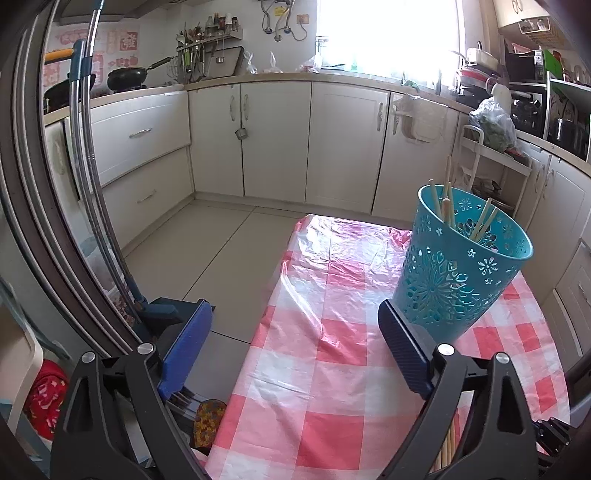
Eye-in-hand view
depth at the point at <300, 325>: 24.0 cm
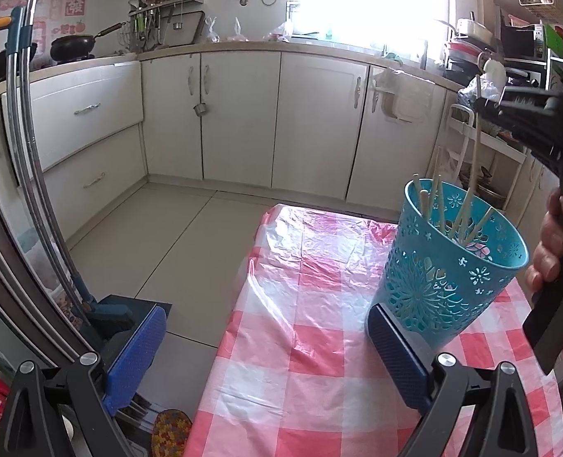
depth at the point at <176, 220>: 109.1 cm
